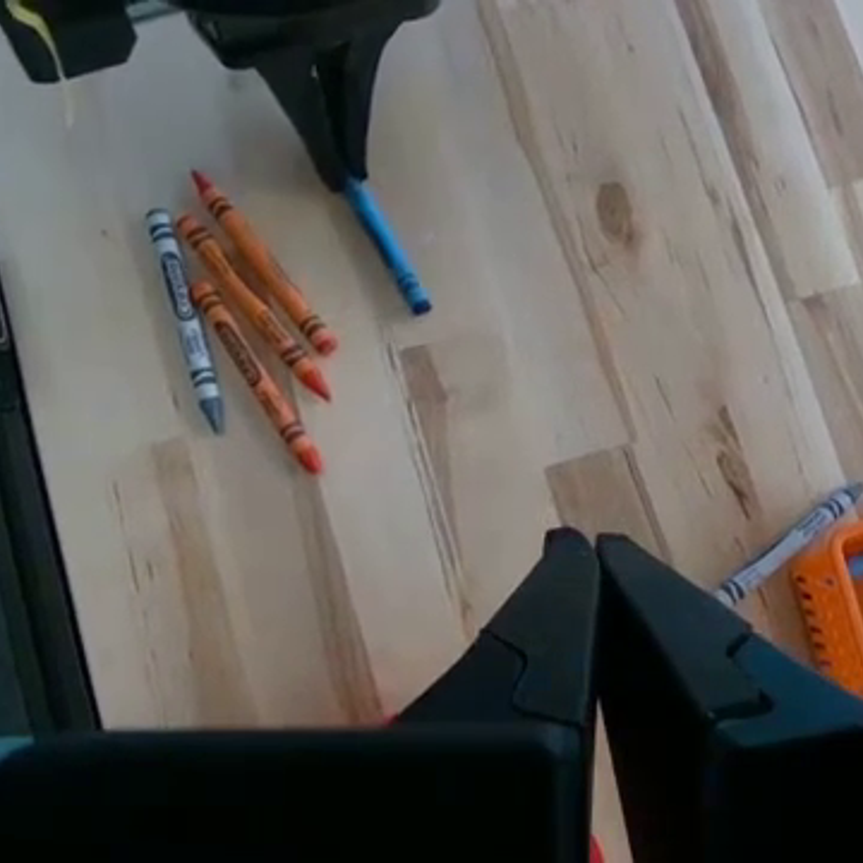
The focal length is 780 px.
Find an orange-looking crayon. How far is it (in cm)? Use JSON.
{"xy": [212, 308], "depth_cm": 30.1}
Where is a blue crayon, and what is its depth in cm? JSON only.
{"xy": [355, 190], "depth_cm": 32.3}
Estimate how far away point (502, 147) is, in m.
0.35
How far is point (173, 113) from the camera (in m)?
0.32
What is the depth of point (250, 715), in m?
0.29
